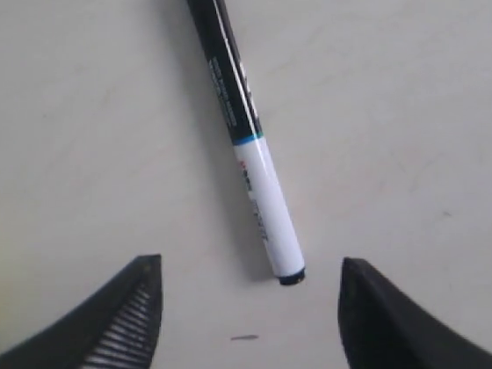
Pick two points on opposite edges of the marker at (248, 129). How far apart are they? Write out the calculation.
Physical size ~ 1.4 cm
Edges: (230, 136), (260, 126)
Size in the image = sqrt((260 - 230)**2 + (136 - 126)**2) = 32 px
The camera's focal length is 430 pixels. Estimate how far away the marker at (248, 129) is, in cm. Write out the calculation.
Distance from the camera = focal length * physical size / size in the image = 430 * 1.4 / 32 = 18.8 cm
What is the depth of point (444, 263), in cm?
21.0
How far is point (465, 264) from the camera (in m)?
0.21
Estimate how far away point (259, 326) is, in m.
0.22
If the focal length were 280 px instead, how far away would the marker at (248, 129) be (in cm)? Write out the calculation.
Distance from the camera = focal length * physical size / size in the image = 280 * 1.4 / 32 = 12.2 cm
